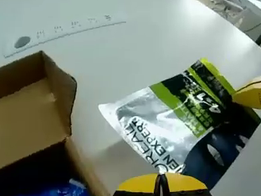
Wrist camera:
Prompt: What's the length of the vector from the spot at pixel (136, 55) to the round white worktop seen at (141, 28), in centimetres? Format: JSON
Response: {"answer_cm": 10.8}

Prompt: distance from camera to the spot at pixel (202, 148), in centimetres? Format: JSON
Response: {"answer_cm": 14.1}

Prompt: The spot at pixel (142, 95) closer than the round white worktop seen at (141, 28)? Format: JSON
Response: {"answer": true}

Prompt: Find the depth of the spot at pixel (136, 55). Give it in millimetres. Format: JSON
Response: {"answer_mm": 307}

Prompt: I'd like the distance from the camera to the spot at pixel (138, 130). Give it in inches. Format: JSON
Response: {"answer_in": 5.8}

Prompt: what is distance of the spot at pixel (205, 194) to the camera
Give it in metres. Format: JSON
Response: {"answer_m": 0.071}

